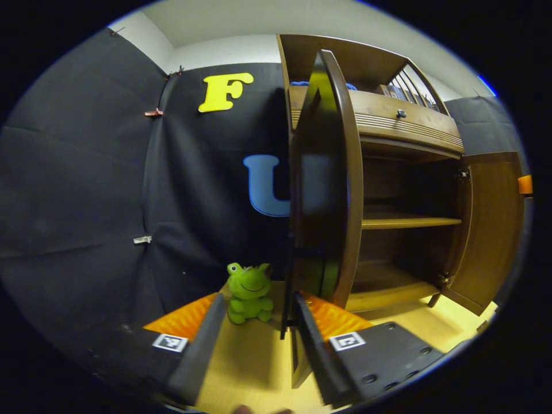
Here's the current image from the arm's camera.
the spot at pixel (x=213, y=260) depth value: 85.5 cm
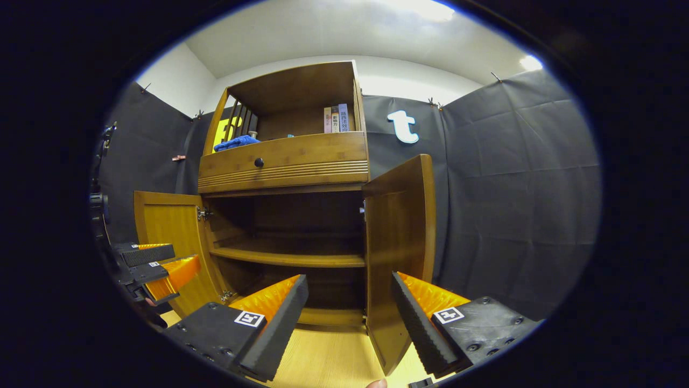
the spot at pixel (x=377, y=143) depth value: 98.3 cm
